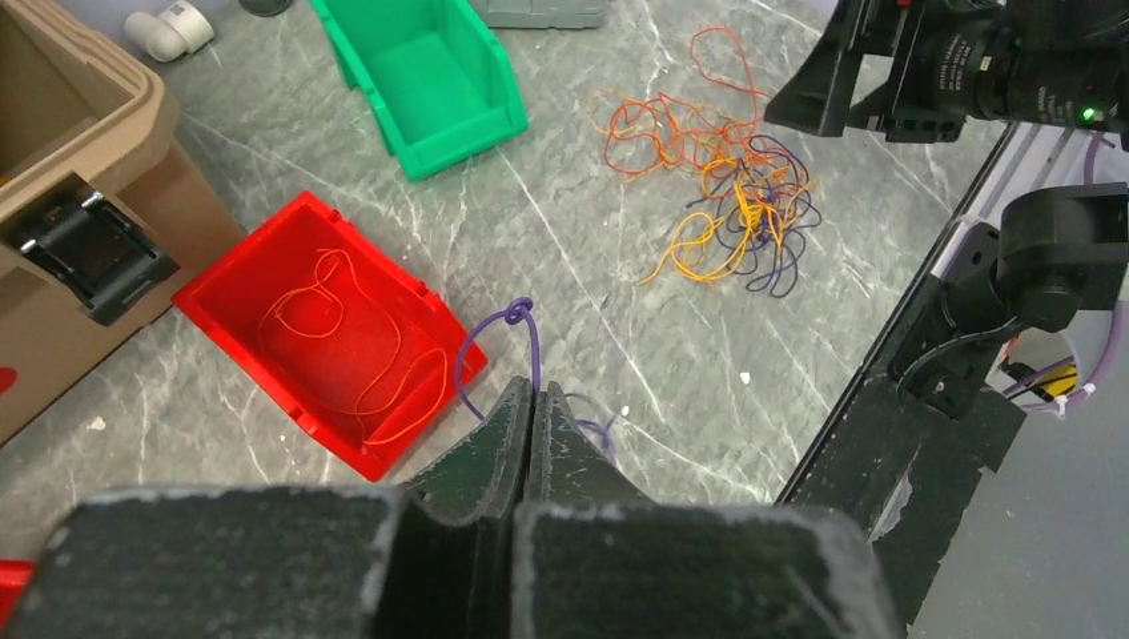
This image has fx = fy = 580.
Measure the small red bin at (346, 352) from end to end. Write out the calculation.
True size ≈ 18.1 cm
Endpoints: (245, 241), (429, 420)
Size in the image = √((429 − 245)² + (420 − 241)²) = 257 px
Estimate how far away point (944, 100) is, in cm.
34.3
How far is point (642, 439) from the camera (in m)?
0.453
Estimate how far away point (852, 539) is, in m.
0.033
